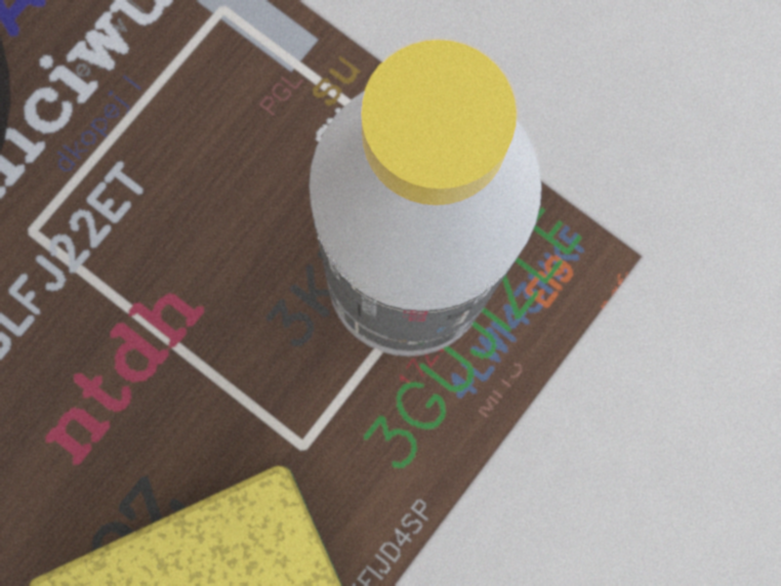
Query: Distance of the bottle @ x=423, y=196 from the lens?
Result: Roughly 21.4 centimetres.
Query: Could you estimate how far the spot at pixel x=129, y=366 is from the camera?
Result: Roughly 37.1 centimetres.
Query: Find the depth of the spot at pixel x=252, y=497.
Result: Roughly 33.7 centimetres.
Query: Distance of the spot at pixel x=500, y=214 from the lens?
Result: Roughly 24.0 centimetres.
Query: I want to know how far the spot at pixel x=406, y=299 is from the camera.
Result: Roughly 25.8 centimetres.
